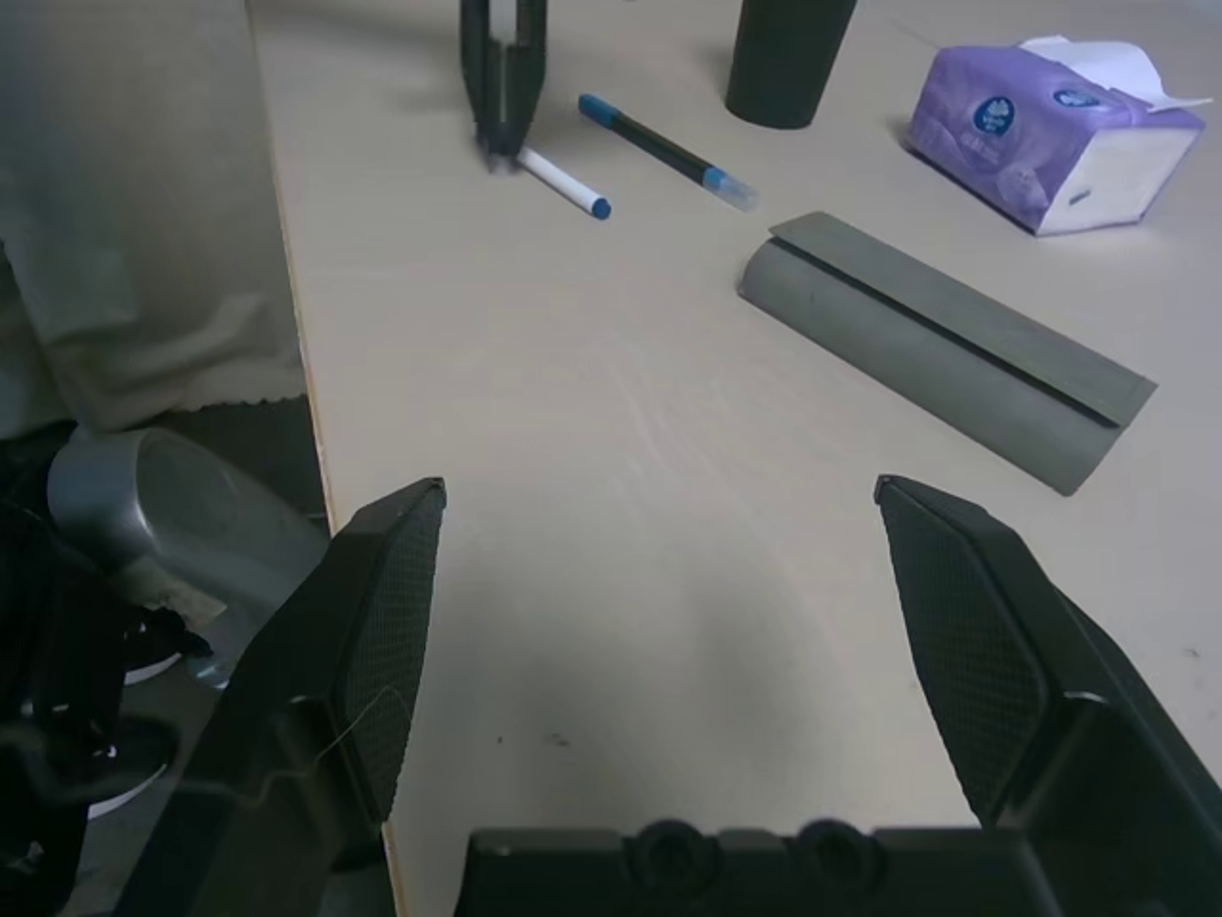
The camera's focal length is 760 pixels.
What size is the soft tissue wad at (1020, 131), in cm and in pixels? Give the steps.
Actual span ≈ 14.9 cm
Endpoints: (924, 87), (1155, 193)
Span in pixels = √((1155 - 924)² + (193 - 87)²) = 254 px
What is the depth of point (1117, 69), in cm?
43.3
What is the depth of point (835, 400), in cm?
30.2
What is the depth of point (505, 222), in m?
0.365
